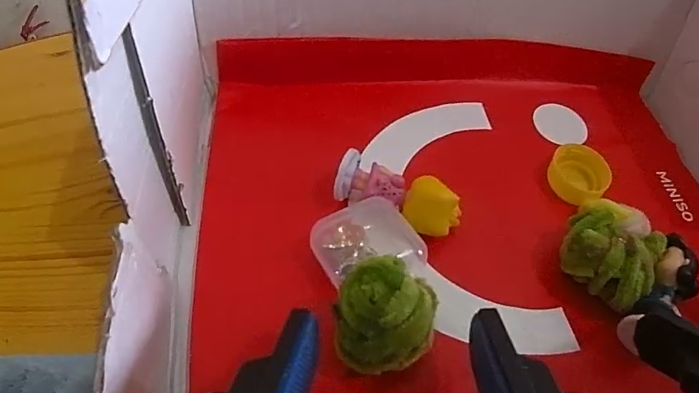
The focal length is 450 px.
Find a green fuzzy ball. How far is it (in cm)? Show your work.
Pixel: (385, 312)
Endpoints: (335, 314), (435, 314)
Size in pixels = 435 - 335 = 100 px
Physical size ≈ 2.8 cm
Distance = focal length * physical size / size in pixels = 450 * 2.8 / 100 = 12.6 cm
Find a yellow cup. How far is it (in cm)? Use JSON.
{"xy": [578, 172], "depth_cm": 20.0}
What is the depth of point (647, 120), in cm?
24.6
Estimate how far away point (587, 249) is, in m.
0.155
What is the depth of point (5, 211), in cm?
16.2
